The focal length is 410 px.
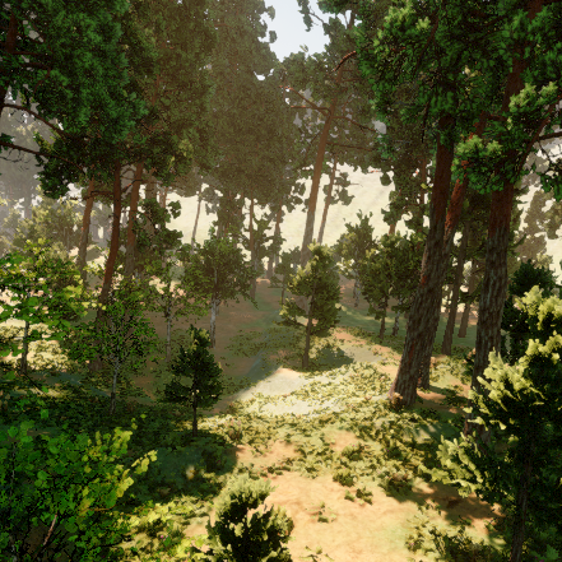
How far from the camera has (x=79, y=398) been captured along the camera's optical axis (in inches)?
804

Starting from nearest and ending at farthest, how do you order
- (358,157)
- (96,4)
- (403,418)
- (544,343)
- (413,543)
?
(544,343), (413,543), (403,418), (96,4), (358,157)

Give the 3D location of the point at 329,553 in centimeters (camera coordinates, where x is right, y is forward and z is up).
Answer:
(112, 881, -632)

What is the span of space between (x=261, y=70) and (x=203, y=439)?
5342 cm

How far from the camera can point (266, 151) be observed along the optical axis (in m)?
50.0

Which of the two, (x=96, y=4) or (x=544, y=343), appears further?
(x=96, y=4)

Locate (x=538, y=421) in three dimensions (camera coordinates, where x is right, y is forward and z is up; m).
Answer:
(4.89, 7.29, -2.68)

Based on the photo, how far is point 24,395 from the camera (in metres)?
18.7

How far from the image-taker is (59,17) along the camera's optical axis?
1365cm

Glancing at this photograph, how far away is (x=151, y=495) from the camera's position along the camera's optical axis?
10.7m

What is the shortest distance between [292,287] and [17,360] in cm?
1822

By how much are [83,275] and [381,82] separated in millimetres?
32418

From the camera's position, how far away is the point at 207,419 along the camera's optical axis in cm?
1872

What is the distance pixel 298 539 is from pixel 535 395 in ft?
20.8

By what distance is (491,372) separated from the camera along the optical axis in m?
7.98

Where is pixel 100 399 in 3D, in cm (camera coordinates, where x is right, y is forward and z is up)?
(-941, 2132, -630)

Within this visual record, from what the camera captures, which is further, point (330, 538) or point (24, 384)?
point (24, 384)

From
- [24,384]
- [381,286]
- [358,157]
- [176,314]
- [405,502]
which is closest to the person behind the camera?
[405,502]

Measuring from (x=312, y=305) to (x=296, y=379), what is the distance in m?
5.87

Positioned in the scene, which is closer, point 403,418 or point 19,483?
point 19,483

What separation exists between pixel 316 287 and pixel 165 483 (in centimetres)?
1900

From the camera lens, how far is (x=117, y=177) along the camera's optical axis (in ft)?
84.6

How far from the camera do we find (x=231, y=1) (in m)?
49.7
